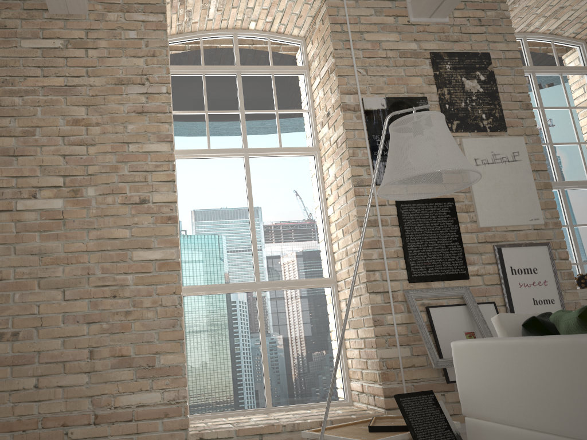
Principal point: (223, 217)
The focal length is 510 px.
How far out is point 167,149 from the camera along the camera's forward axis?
4.03m

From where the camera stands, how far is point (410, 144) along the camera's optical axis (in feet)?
7.41

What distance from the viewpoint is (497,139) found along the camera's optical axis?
4406 millimetres

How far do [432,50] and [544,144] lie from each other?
1781mm

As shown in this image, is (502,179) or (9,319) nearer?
(9,319)

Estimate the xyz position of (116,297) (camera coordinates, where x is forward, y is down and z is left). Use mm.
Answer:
(3700, 581, 770)

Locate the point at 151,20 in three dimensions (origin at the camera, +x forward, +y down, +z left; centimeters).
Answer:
(430, -166, 61)

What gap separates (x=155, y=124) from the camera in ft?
13.4

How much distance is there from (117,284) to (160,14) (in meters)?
2.31

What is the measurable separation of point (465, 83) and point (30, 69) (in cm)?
371

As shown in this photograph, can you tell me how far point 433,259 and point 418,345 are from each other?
0.69m

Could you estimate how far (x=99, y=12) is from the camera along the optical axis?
427 cm

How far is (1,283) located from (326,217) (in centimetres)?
281

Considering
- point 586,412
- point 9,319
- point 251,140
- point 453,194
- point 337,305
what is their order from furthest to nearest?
point 251,140
point 337,305
point 453,194
point 9,319
point 586,412

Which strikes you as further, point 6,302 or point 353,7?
point 353,7

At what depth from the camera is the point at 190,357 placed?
4.32 metres

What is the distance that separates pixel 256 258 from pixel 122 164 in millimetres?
1473

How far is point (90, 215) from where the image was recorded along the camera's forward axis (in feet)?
12.5

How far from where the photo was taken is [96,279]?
3703 mm

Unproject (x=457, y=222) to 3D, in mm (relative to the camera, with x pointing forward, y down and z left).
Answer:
(4166, 38, -1908)

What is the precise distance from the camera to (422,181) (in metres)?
2.53

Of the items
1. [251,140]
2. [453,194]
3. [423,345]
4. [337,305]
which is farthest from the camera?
[251,140]

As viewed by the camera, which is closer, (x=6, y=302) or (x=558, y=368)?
(x=558, y=368)
